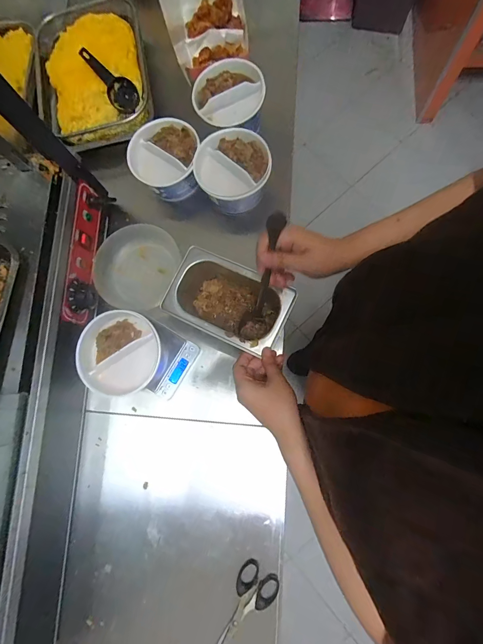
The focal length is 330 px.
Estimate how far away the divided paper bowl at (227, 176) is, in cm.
57.3
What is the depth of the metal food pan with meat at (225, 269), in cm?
51.3
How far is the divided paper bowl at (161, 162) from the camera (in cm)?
59.7
